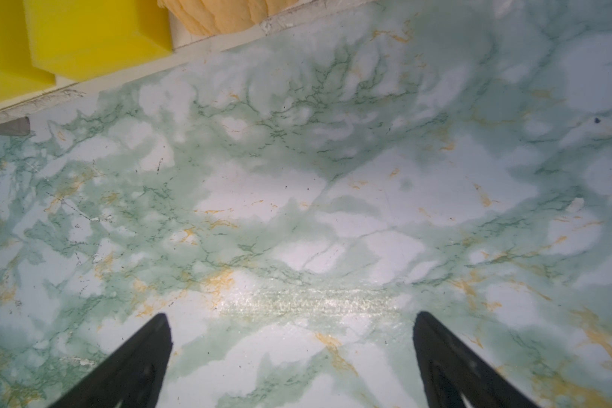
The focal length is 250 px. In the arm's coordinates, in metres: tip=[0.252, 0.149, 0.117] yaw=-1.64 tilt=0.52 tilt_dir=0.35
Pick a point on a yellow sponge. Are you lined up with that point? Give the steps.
Yellow sponge: pixel (97, 20)
Spot straight below the gripper: (318, 250)
Gap right in the picture: about -0.103 m
Gap up in the picture: about 0.127 m
Picture right, in the arm's axes = (cos(yaw), sin(yaw)) = (cos(-1.64), sin(-1.64)) = (-0.069, -0.998)
Picture up, in the arm's axes = (-sin(yaw), cos(yaw)) = (0.998, -0.069)
Move = gap right * picture right + gap up * picture up = -0.103 * (-0.069, -0.998) + 0.127 * (0.998, -0.069) = (0.134, 0.094) m
New position = tip + move = (0.252, 0.149) + (0.134, 0.094) = (0.386, 0.243) m
Distance to move = sqrt(0.134^2 + 0.094^2) = 0.164 m
Lined up (within 0.02 m)? 0.164 >= 0.02, so no
